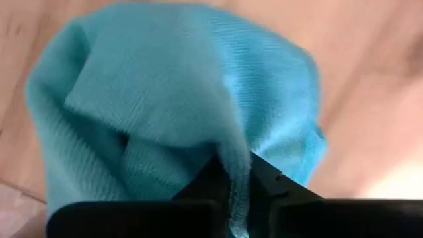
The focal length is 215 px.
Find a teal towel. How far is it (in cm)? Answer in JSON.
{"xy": [236, 173], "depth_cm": 8.3}
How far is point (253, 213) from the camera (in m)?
0.08
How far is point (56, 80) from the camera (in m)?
0.11
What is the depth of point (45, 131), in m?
0.10
